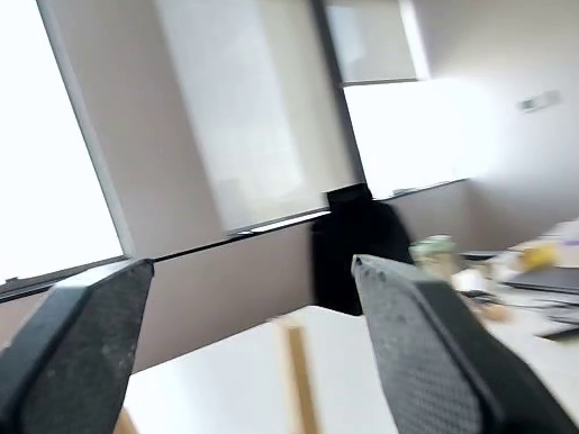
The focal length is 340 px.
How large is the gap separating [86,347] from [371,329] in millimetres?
69

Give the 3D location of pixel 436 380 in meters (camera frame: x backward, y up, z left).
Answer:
(-0.063, -0.030, -0.027)

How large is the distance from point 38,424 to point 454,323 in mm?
75

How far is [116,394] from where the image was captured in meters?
0.074

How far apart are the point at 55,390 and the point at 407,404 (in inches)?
2.74

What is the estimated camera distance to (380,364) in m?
0.085

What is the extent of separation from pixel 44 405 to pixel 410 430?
0.071 meters

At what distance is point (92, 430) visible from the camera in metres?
0.064

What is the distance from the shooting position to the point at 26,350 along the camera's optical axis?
2.18 inches

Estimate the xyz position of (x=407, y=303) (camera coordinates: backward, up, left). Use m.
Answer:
(-0.073, -0.018, -0.025)

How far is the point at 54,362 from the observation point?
56mm

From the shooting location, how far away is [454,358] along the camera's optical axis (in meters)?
0.060

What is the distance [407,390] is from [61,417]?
6.8cm

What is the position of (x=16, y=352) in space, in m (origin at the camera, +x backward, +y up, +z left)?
(-0.055, -0.024, 0.048)

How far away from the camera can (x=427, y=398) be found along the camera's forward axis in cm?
6.6

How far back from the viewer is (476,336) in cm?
6.3

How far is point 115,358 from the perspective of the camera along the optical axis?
7.4 cm
